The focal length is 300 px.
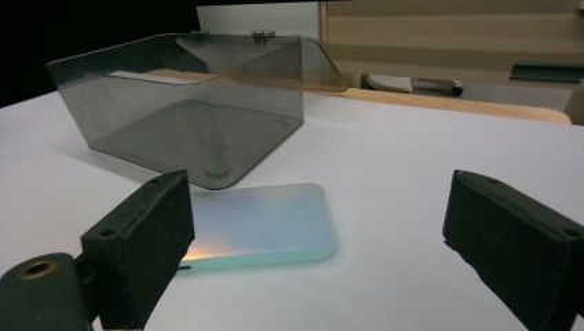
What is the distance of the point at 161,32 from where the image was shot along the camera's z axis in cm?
140.0

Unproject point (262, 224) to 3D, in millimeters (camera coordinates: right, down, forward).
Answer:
(-22, 44, 223)

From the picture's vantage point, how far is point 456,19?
45.07 inches

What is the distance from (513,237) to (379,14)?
55.24 inches

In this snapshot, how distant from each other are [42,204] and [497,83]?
1453 mm

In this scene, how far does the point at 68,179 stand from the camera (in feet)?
0.988

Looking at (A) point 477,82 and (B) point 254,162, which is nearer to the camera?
(B) point 254,162

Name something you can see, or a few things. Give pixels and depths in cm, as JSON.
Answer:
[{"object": "iridescent phone case", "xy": [258, 225], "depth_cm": 22.3}]

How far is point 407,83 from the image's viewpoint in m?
1.809

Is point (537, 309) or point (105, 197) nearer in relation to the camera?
point (537, 309)

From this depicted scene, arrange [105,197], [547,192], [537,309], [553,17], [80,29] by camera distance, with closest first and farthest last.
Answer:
[537,309] → [547,192] → [105,197] → [553,17] → [80,29]

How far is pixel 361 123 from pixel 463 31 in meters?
1.098

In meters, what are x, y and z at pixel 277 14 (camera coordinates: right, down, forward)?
(-0.067, -0.736, 1.459)

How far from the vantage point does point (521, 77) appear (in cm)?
114.6

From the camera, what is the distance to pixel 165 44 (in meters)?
0.421

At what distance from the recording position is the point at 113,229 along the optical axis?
0.202 ft

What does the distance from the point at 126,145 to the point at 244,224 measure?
0.165 m

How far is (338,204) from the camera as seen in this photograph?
0.781 feet
